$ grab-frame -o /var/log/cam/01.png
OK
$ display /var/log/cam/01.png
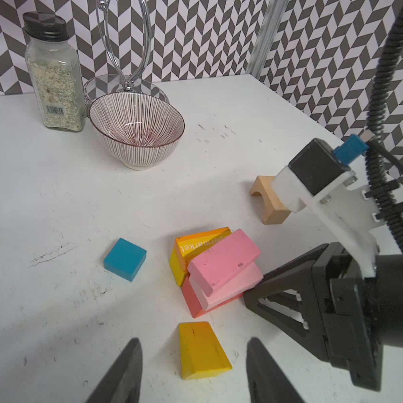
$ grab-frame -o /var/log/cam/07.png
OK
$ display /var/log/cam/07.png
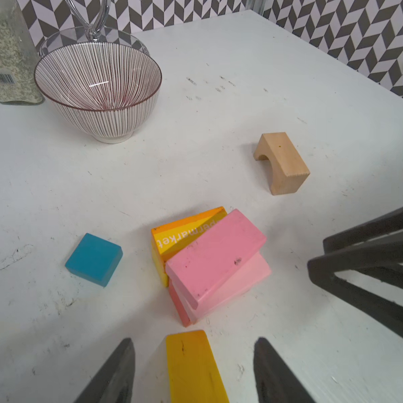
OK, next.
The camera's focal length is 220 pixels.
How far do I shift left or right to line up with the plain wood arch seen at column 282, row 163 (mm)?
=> 95 to the right
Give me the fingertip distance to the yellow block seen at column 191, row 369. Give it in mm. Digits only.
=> 49
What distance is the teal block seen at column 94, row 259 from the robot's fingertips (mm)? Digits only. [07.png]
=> 108
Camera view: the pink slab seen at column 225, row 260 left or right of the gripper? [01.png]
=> right
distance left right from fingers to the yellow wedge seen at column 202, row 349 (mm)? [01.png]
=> 9 to the right
